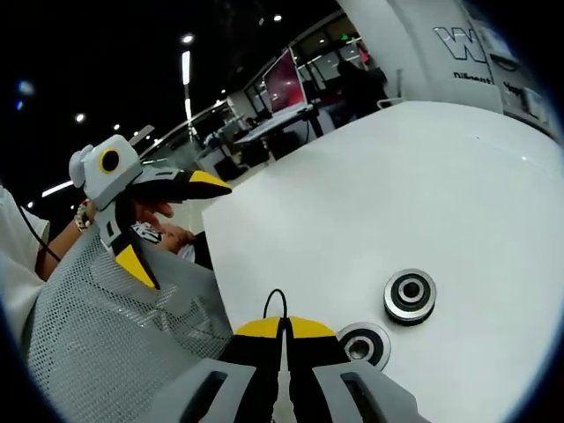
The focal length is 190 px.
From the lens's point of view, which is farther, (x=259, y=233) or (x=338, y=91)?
(x=338, y=91)

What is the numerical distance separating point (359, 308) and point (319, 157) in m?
0.38

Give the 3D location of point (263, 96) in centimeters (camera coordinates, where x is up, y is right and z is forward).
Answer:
(321.6, -54.2, 387.1)

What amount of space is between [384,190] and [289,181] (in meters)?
0.21

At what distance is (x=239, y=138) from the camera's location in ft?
2.39

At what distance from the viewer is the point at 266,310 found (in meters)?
0.17

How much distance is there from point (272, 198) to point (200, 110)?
515.4 centimetres

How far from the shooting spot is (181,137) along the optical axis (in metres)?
3.93

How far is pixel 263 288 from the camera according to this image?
191mm

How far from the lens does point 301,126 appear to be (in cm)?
196.6

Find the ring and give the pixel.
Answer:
(275,292)

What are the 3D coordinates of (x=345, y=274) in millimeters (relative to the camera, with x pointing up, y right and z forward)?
(-47, 57, 162)

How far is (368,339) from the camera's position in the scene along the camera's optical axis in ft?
0.31

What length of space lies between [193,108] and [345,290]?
17.246ft

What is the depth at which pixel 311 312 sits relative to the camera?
0.15m

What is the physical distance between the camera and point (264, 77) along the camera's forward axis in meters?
0.66

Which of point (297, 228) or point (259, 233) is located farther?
point (259, 233)

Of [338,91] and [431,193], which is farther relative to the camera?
[338,91]
